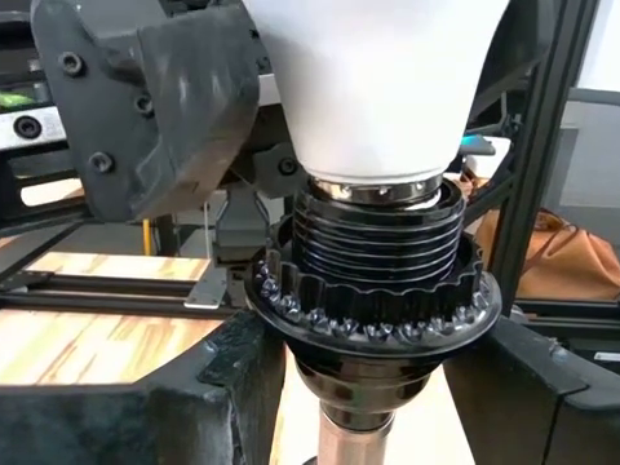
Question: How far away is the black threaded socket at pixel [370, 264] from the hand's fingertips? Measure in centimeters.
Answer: About 3.7 cm.

